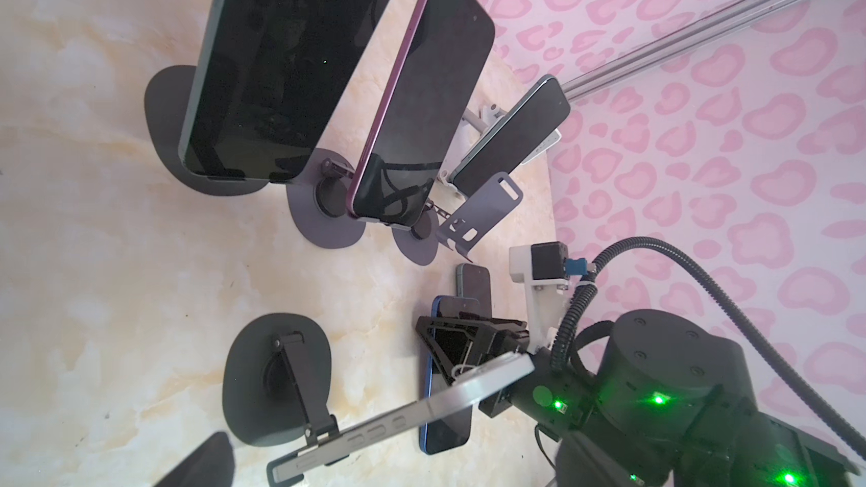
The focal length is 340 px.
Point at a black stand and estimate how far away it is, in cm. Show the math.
Position in the image: (279, 362)
Endpoints: (223, 386), (330, 375)
Apparent span = √((330 - 223)² + (386 - 375)²) = 108 px
Real span ≈ 7.8 cm
Depth = focal length · real span / apparent span = 340 · 7.8 / 108 = 24.6 cm
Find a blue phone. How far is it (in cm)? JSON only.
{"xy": [445, 434], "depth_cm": 35.6}
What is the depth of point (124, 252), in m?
0.187
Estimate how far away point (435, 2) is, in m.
0.197
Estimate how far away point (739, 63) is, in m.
0.619
